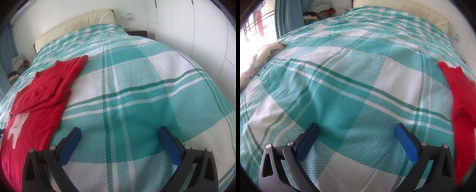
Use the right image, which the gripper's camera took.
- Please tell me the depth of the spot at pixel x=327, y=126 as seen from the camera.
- 9.4 centimeters.
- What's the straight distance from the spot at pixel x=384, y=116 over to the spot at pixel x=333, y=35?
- 30.5 centimeters.
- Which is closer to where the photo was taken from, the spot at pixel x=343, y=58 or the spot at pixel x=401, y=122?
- The spot at pixel x=401, y=122.
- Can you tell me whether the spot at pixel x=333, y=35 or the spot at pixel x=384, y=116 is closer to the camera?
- The spot at pixel x=384, y=116.
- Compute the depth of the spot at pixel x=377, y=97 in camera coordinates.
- 11.5 centimeters.
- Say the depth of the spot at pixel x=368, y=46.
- 18.3 centimeters.
